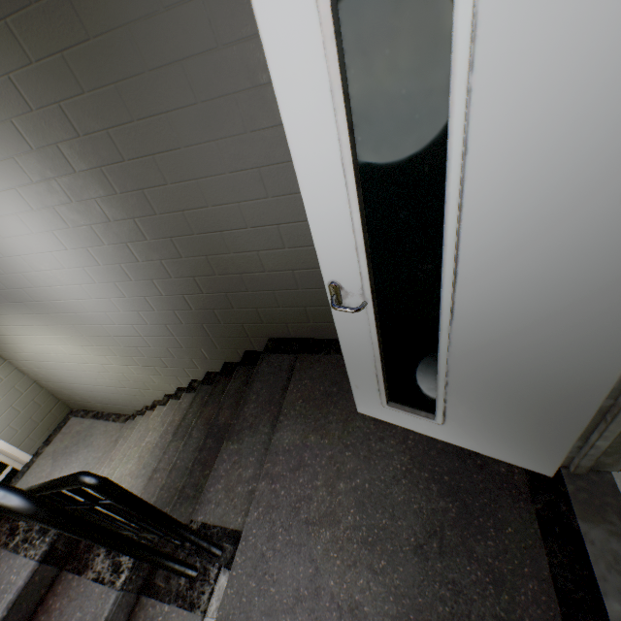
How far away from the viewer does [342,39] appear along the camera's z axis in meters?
0.73

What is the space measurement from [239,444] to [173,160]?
68.2 inches

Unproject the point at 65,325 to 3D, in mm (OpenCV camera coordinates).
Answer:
(-2581, 158, 3271)

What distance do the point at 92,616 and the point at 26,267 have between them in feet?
8.97

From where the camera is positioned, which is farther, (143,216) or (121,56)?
(143,216)

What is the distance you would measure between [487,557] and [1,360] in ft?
19.0

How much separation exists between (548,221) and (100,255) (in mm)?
2760

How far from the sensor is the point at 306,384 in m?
2.19

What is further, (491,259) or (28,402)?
(28,402)

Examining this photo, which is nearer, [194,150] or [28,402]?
[194,150]

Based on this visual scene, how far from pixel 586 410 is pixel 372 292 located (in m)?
0.86

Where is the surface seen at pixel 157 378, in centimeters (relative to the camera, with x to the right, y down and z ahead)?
(-180, 80, 365)

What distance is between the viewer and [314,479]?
5.59ft

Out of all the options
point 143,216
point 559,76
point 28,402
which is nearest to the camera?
point 559,76

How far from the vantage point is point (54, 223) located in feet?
7.47

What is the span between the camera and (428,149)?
80cm

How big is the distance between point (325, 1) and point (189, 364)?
314 cm

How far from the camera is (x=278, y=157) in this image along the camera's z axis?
1591mm

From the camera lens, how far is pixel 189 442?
2.47 m

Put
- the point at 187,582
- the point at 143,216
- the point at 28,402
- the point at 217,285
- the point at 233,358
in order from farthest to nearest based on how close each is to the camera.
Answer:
the point at 28,402, the point at 233,358, the point at 217,285, the point at 143,216, the point at 187,582

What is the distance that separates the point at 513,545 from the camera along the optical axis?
1317 millimetres

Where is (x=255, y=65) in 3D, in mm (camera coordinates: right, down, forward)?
(-237, -1061, 1345)

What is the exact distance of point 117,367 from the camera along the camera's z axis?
3674mm
